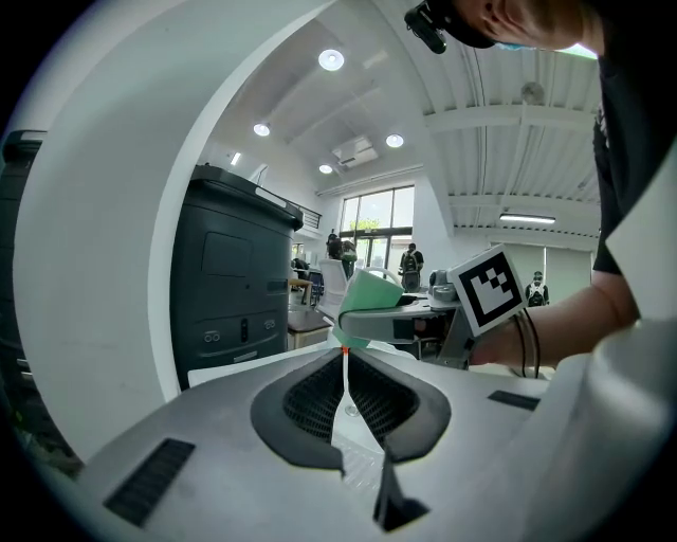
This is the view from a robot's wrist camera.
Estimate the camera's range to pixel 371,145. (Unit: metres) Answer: 4.382 m
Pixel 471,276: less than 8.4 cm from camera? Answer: no
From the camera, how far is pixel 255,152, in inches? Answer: 170.5 in
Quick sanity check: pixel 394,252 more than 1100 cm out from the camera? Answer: no
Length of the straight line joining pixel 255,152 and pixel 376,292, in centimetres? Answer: 648.4 cm
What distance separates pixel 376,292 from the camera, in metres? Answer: 0.180 m
